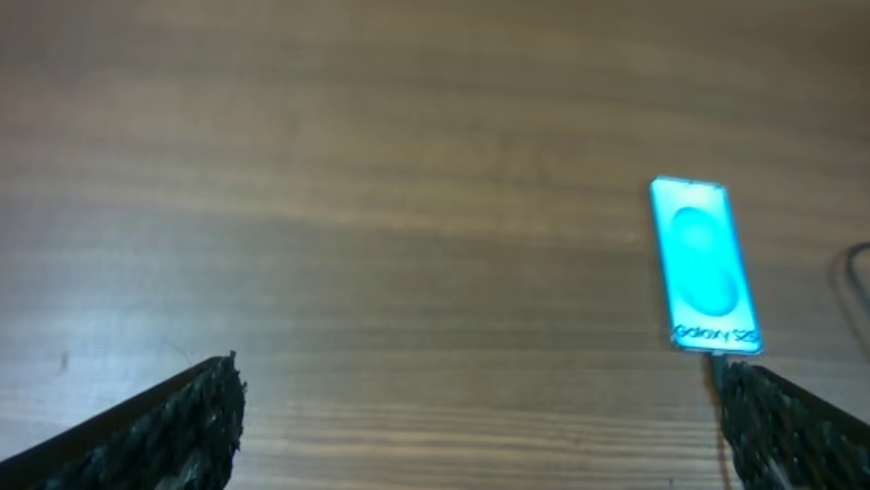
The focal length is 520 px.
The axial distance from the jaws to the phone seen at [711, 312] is 0.239 m.
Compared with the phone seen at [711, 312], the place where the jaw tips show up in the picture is lower.
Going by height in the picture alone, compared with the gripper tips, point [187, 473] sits lower.
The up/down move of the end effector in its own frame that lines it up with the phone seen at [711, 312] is 0.168 m down.
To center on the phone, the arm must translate right.
